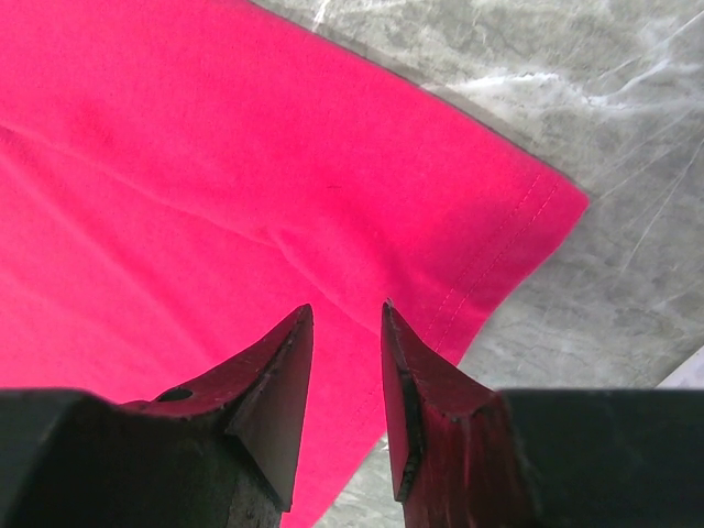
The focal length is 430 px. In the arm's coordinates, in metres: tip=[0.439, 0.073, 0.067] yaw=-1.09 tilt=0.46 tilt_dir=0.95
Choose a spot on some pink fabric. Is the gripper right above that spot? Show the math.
Pink fabric: at (213, 171)
Going straight down, the gripper lands at: (372, 258)
Offset right in the picture ≈ -0.071 m
Offset up in the picture ≈ 0.033 m
Picture right, in the arm's axes = (cos(yaw), sin(yaw)) = (cos(-1.09), sin(-1.09)) = (0.462, -0.887)
Picture up, in the arm's axes = (-sin(yaw), cos(yaw)) = (0.887, 0.462)
Move = offset right × picture right + offset up × picture up = -0.071 × (0.462, -0.887) + 0.033 × (0.887, 0.462) = (-0.004, 0.078) m
Target = tip + move = (0.439, 0.073) + (-0.004, 0.078) = (0.435, 0.151) m
Distance to move = √((-0.004)² + 0.078²) = 0.078 m
Lined up (within 0.02 m)? 0.078 ≥ 0.02, so no
